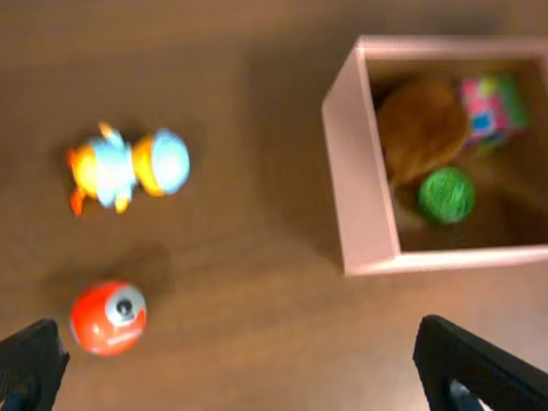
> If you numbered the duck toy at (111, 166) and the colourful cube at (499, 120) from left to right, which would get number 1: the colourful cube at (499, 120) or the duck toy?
the duck toy
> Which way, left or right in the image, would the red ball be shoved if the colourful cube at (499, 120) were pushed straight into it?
left
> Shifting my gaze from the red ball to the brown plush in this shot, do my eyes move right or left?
right
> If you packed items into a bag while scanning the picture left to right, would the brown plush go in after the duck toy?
yes
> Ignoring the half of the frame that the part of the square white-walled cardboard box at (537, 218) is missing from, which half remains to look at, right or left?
right
